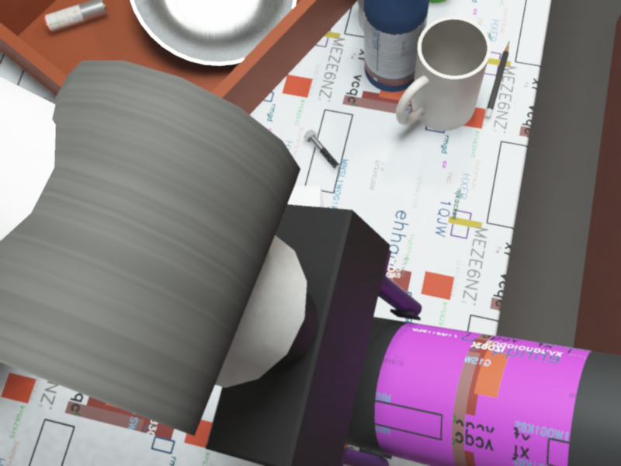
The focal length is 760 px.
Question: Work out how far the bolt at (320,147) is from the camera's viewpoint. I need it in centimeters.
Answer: The bolt at (320,147) has a depth from the camera of 82.0cm.

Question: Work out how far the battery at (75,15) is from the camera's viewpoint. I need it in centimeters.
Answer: The battery at (75,15) has a depth from the camera of 88.5cm.

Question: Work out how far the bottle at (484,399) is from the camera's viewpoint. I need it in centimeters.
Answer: The bottle at (484,399) has a depth from the camera of 43.6cm.

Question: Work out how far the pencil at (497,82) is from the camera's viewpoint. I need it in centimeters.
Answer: The pencil at (497,82) has a depth from the camera of 83.4cm.

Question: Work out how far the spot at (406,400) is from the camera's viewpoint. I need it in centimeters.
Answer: The spot at (406,400) has a depth from the camera of 45.8cm.

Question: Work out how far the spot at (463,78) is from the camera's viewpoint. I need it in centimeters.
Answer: The spot at (463,78) has a depth from the camera of 72.4cm.

